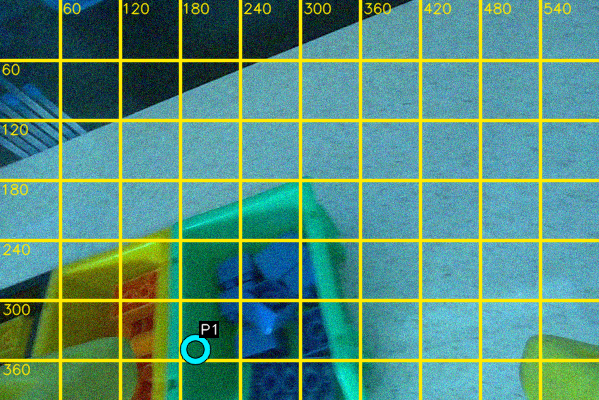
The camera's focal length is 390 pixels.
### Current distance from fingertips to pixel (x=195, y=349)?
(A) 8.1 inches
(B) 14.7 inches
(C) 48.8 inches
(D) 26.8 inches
A

